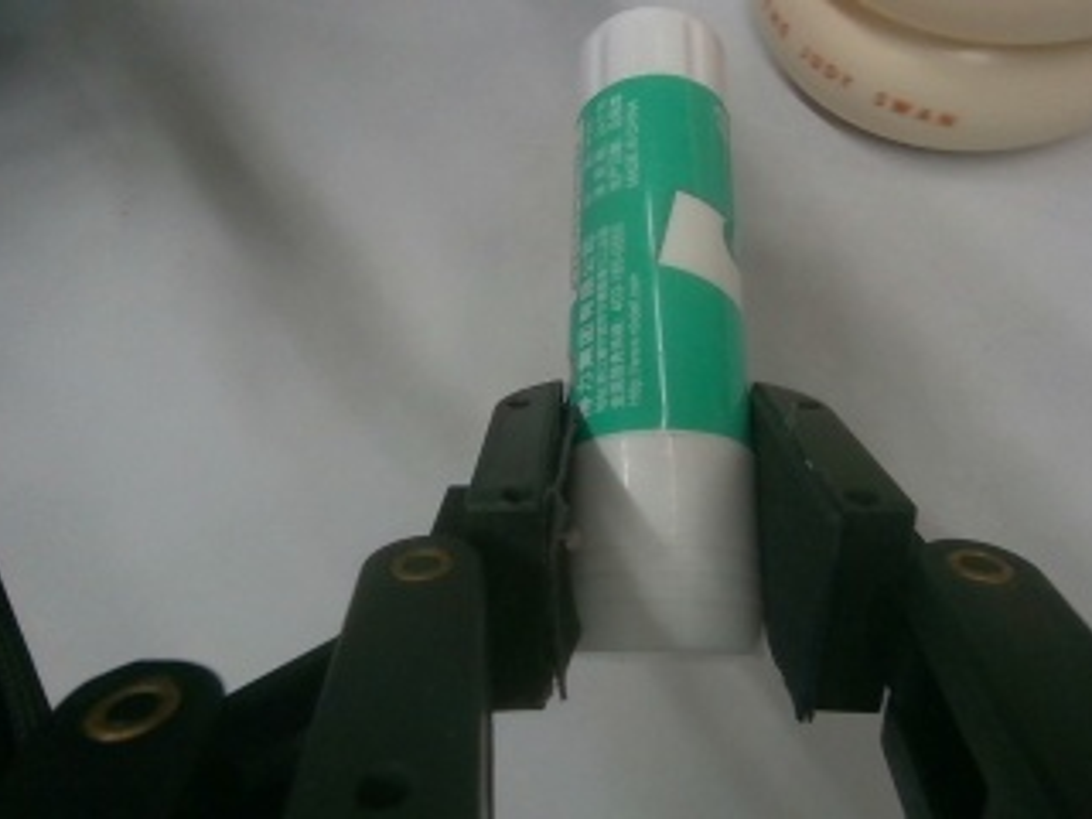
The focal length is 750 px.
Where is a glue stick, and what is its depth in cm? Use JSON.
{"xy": [667, 571], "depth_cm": 7.3}
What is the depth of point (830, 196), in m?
0.18
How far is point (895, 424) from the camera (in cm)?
15.9
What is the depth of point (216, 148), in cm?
20.6
